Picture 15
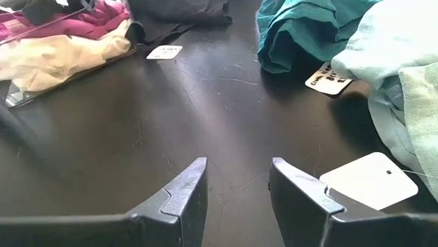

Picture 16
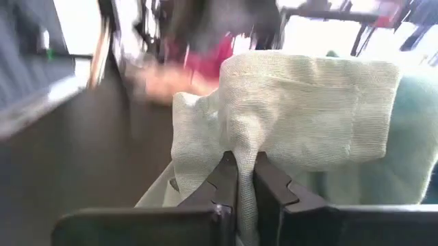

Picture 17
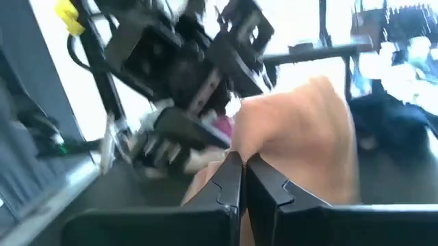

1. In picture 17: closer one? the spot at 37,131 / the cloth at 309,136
The cloth at 309,136
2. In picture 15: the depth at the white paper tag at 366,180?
16.2cm
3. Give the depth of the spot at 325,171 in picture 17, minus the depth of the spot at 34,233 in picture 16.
-8.4cm
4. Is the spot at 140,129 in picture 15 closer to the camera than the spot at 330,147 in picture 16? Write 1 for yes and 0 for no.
0
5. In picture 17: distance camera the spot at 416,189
31.5cm
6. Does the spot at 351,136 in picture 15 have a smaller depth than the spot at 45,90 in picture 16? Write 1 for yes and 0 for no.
1
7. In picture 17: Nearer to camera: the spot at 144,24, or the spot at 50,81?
The spot at 144,24
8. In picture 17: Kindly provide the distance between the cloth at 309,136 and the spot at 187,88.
12.4cm
